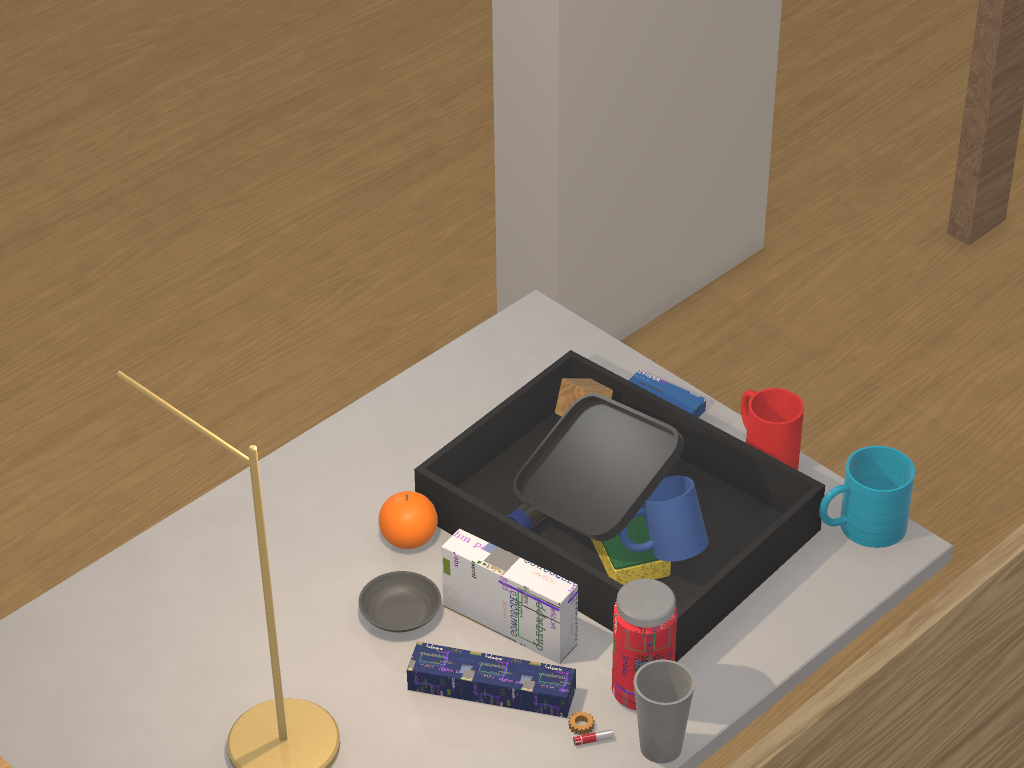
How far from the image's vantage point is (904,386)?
4.467 m

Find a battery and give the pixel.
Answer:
(593, 737)

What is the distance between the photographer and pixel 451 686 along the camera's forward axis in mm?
2676

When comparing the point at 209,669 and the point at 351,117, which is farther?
the point at 351,117

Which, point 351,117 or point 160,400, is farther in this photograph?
point 351,117

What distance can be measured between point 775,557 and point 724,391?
1651 mm

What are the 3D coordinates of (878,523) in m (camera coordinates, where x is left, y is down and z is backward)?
(-0.443, 0.169, -2.844)

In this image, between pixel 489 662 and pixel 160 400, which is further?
pixel 489 662

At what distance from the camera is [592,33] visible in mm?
4047

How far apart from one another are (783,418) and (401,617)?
560 millimetres

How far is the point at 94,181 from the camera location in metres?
5.003

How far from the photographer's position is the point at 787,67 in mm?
5320

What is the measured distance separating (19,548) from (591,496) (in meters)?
1.658

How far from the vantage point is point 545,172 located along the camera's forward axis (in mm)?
4191

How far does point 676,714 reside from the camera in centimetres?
255.2

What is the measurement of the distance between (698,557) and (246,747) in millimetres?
606

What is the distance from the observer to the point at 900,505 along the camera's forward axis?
9.297 feet

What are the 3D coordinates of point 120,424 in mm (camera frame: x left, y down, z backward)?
(733, 76, -4402)
